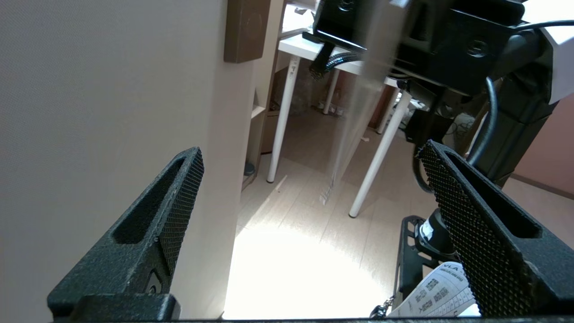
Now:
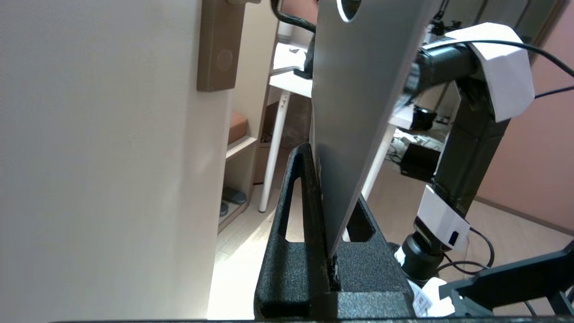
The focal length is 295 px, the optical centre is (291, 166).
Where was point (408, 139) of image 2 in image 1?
[413, 104]
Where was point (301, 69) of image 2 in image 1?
[310, 31]
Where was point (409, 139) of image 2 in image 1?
[414, 104]
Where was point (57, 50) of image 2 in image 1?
[80, 20]
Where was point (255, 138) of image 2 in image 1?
[263, 107]
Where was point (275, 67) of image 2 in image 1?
[284, 30]
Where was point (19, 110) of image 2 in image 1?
[44, 93]
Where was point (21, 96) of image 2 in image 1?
[44, 76]
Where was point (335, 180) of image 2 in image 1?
on the gripper
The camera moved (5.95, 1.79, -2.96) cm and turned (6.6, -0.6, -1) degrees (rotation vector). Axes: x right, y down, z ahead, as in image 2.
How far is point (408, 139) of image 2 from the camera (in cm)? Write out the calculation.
Same point in image 1: (413, 104)
Lens distortion: small
Corrected for the turn = (413, 104) rotated by (-6.6, 0.6, 1) degrees = (415, 141)
Parallax in x = 415 - 408 = 7 px, too small to triangulate
Depth ~ 266.4 cm
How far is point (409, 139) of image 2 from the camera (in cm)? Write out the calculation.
Same point in image 1: (414, 104)
Lens distortion: small
Corrected for the turn = (414, 104) rotated by (-6.6, 0.6, 1) degrees = (416, 141)
Parallax in x = 416 - 409 = 7 px, too small to triangulate
Depth ~ 266.8 cm
